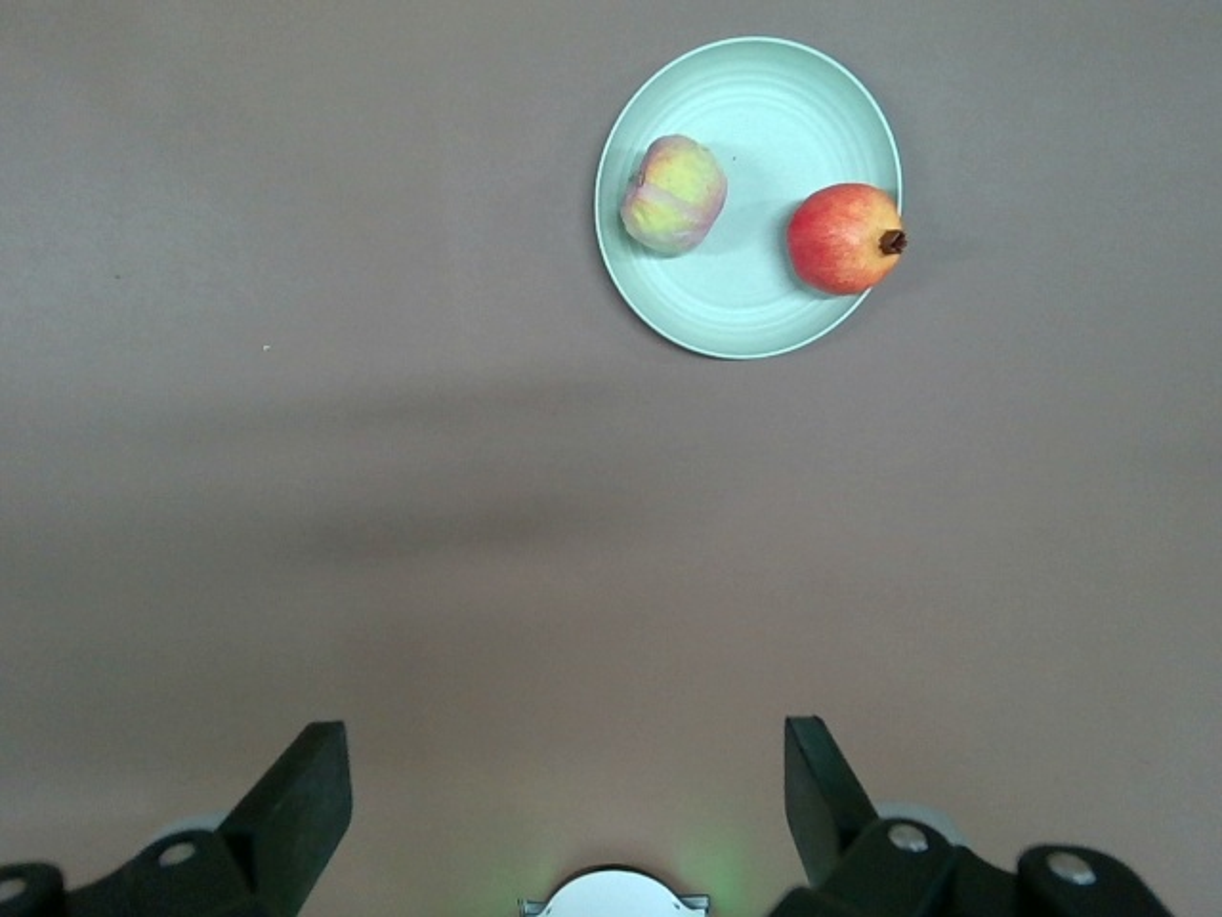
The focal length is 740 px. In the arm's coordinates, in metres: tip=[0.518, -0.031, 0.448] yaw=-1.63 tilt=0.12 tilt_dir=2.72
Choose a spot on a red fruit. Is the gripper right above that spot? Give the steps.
Red fruit: at (846, 237)
Spot straight below the gripper: (620, 407)
Offset right in the picture ≈ 0.155 m
Offset up in the picture ≈ 0.125 m
Picture right, in the arm's axes = (cos(yaw), sin(yaw)) = (cos(-1.63), sin(-1.63)) = (-0.059, -0.998)
Picture up, in the arm's axes = (-sin(yaw), cos(yaw)) = (0.998, -0.059)
Move = offset right × picture right + offset up × picture up = 0.155 × (-0.059, -0.998) + 0.125 × (0.998, -0.059) = (0.116, -0.162) m
Target = tip + move = (0.518, -0.031) + (0.116, -0.162) = (0.634, -0.193) m
Distance to move = √(0.116² + (-0.162)²) = 0.199 m
Lined up (within 0.02 m)? 0.199 ≥ 0.02, so no
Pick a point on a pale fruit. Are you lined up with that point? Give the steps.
Pale fruit: at (673, 205)
Spot straight below the gripper: (620, 407)
Offset right in the picture ≈ 0.039 m
Offset up in the picture ≈ 0.150 m
Picture right, in the arm's axes = (cos(yaw), sin(yaw)) = (cos(-1.63), sin(-1.63)) = (-0.059, -0.998)
Picture up, in the arm's axes = (-sin(yaw), cos(yaw)) = (0.998, -0.059)
Move = offset right × picture right + offset up × picture up = 0.039 × (-0.059, -0.998) + 0.150 × (0.998, -0.059) = (0.147, -0.048) m
Target = tip + move = (0.518, -0.031) + (0.147, -0.048) = (0.665, -0.079) m
Distance to move = √(0.147² + (-0.048)²) = 0.155 m
Lined up (within 0.02 m)? 0.155 ≥ 0.02, so no
